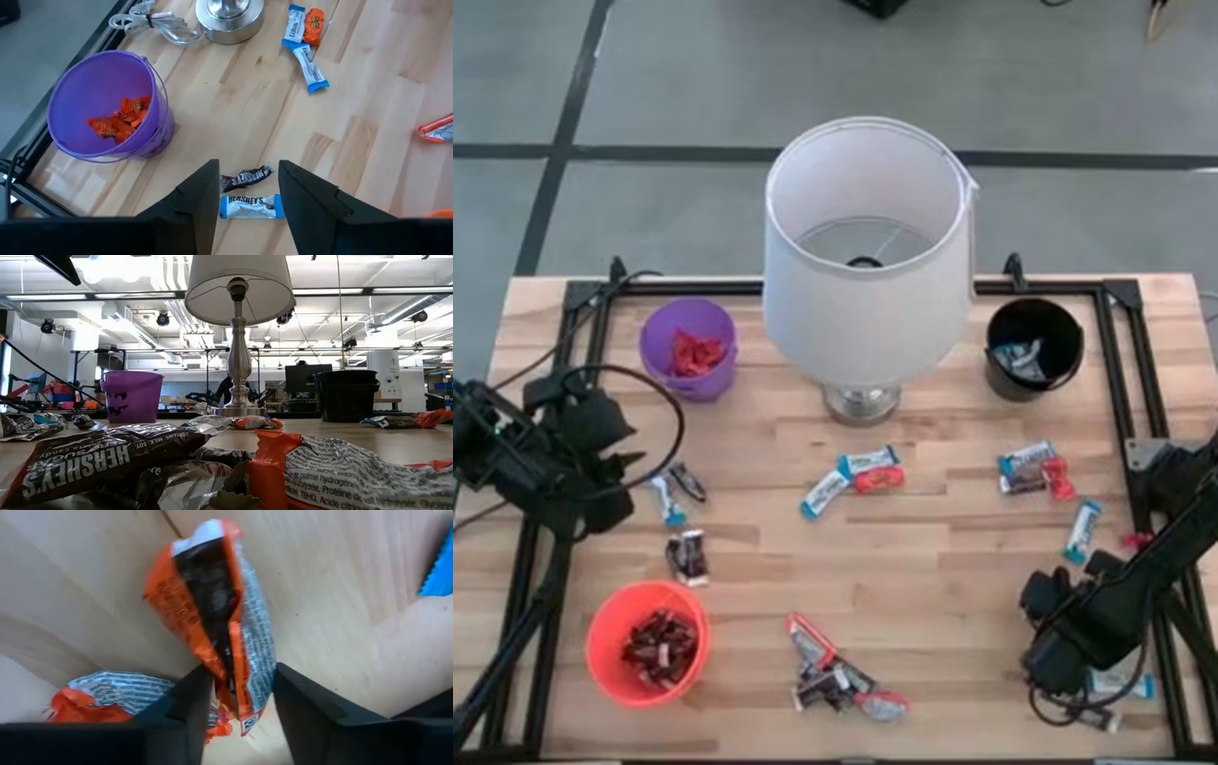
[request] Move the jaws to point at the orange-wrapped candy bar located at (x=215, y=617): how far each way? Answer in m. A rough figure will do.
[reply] left: 0.01 m, up: 0.04 m
